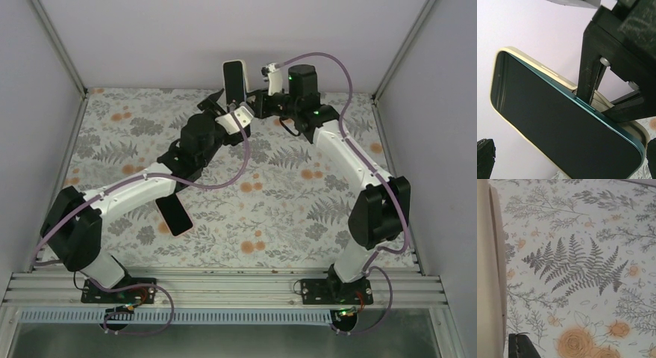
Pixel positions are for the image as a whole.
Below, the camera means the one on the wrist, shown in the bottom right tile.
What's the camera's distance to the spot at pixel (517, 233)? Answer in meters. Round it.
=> 0.53 m.
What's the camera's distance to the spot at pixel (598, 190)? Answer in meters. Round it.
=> 0.53 m.
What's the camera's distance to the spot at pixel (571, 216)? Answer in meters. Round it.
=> 0.51 m.
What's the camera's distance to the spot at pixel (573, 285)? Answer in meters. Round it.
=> 0.45 m.
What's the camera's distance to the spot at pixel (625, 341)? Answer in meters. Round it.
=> 0.39 m.
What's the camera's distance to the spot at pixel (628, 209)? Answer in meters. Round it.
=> 0.49 m.
